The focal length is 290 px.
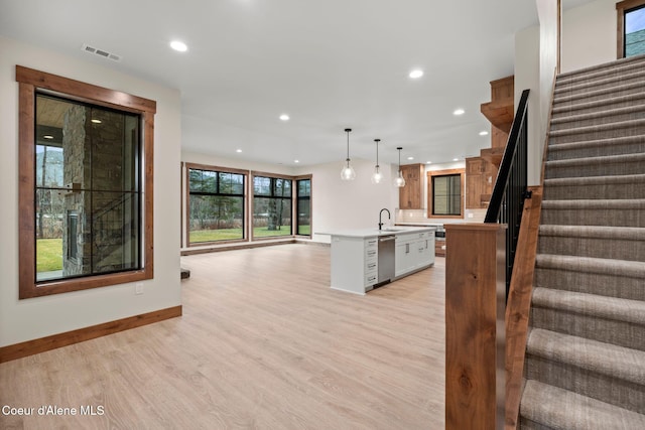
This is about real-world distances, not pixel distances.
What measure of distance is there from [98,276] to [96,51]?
219cm

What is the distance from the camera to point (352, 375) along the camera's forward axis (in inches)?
89.0

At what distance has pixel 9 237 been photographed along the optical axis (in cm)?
252

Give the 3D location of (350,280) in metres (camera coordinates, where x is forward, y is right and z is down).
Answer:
(4.63, 0.44, 1.03)

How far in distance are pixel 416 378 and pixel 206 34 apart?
325 centimetres

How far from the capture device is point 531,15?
2289 millimetres

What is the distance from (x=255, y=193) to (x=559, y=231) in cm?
871

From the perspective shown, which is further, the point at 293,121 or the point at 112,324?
the point at 293,121

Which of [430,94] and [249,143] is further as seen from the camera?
[249,143]

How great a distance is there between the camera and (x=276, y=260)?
24.2ft

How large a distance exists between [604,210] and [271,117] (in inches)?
165

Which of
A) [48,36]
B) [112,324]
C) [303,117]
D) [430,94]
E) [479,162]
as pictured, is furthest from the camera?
[479,162]

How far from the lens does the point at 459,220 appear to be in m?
8.87

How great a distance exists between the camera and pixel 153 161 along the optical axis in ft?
11.0

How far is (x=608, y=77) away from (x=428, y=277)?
381 centimetres

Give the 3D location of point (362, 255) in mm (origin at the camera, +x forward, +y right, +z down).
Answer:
(4520, 611, 619)

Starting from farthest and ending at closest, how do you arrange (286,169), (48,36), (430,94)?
1. (286,169)
2. (430,94)
3. (48,36)

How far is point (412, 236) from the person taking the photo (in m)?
5.91

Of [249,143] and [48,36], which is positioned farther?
[249,143]

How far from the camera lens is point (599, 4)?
13.2ft

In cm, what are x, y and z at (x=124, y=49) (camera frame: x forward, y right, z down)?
(271, -182, -152)

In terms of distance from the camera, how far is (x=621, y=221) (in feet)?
6.67

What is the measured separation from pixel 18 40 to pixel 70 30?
1.88ft
